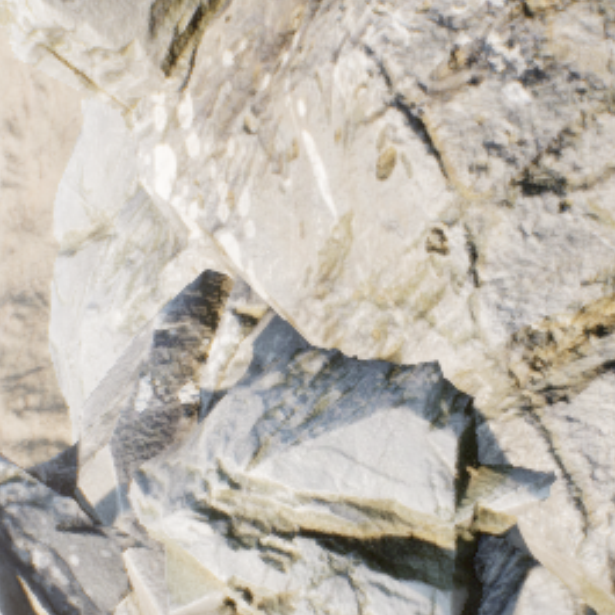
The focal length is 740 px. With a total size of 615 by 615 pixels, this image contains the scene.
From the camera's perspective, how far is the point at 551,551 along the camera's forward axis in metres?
9.39

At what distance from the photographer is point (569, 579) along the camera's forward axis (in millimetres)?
9328

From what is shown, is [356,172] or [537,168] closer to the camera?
[537,168]

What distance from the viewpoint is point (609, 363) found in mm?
9443

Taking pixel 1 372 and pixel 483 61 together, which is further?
pixel 1 372

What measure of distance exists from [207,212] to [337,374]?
14.6 ft

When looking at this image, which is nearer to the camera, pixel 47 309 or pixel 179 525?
pixel 179 525

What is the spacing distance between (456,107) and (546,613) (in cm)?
711

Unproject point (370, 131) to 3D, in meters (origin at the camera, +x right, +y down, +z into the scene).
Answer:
(0.94, -2.53, 11.55)

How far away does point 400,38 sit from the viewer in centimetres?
1148

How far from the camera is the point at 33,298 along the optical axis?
32.7 metres

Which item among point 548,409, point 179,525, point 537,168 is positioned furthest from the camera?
point 179,525

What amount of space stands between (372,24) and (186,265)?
5663 mm

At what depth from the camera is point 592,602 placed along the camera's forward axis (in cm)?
917

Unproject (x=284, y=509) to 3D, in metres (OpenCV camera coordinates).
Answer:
(-0.34, 2.99, 10.57)

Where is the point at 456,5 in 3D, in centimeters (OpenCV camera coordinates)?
(212, -417, 1127)

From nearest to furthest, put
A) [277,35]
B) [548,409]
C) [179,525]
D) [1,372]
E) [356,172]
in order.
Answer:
[548,409], [179,525], [356,172], [277,35], [1,372]

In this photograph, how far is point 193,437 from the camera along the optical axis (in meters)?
12.9

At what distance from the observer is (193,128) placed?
47.7 feet

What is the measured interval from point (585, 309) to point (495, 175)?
2245 millimetres

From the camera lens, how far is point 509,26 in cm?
1087

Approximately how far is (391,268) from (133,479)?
246 inches

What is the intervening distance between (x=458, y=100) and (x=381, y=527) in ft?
20.0
